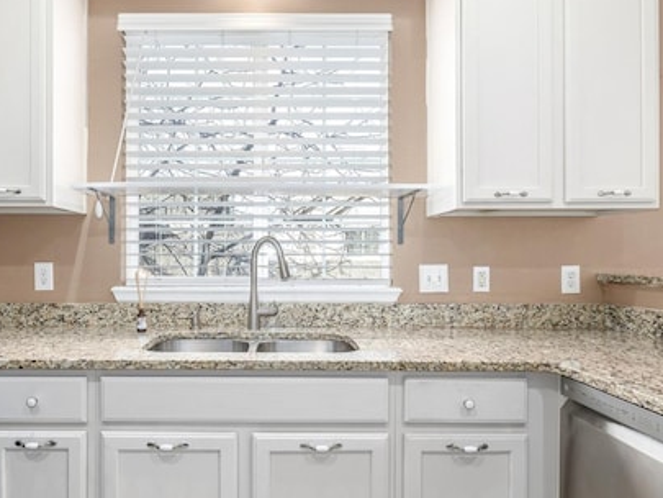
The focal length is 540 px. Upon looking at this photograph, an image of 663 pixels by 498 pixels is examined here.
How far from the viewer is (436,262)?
237 cm

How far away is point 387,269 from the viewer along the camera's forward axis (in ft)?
7.74

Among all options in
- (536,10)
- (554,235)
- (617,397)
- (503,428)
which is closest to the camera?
(617,397)

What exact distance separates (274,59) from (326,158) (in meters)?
0.48

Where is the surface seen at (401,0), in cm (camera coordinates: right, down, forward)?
(29, -106, 237)

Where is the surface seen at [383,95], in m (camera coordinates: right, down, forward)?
(0.22, -0.66, 2.36)

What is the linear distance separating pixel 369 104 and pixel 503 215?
0.73 m

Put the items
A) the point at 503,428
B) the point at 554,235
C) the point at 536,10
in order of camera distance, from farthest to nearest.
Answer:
the point at 554,235 > the point at 536,10 > the point at 503,428

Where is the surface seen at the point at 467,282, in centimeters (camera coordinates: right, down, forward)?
(57, 15, 237)

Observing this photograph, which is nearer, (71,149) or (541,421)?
(541,421)

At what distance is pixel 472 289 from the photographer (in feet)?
7.78

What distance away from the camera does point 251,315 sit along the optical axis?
7.01ft

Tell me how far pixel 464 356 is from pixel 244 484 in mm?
782

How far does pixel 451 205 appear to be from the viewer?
2.07 meters

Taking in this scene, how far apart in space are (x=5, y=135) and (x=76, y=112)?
1.10 feet

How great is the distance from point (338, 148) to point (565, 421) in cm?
134

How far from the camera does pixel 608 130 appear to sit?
6.76 feet

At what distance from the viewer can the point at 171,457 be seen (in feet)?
5.16

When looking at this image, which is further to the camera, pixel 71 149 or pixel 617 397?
pixel 71 149

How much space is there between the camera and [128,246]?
2.24m

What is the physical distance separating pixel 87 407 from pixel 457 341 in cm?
127

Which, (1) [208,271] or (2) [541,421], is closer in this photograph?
(2) [541,421]

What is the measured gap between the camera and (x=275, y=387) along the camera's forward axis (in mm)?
1611
